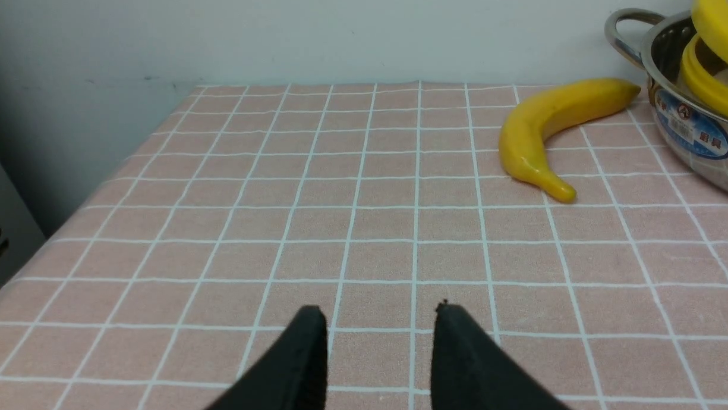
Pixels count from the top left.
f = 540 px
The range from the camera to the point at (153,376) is 10.9 inches.
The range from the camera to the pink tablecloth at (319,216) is 14.9 inches.
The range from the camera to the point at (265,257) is 13.7 inches.
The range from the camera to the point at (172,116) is 20.3 inches.
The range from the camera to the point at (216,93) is 21.7 inches.
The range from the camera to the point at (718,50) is 13.2 inches.
